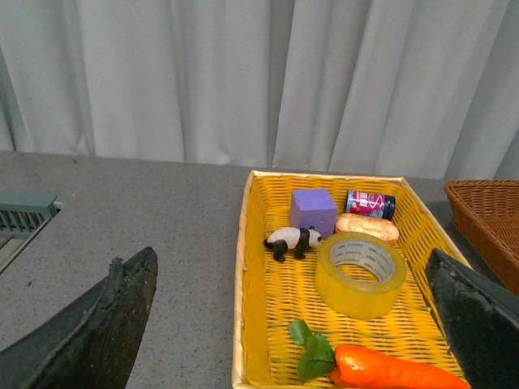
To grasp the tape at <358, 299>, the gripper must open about 10.1 cm.
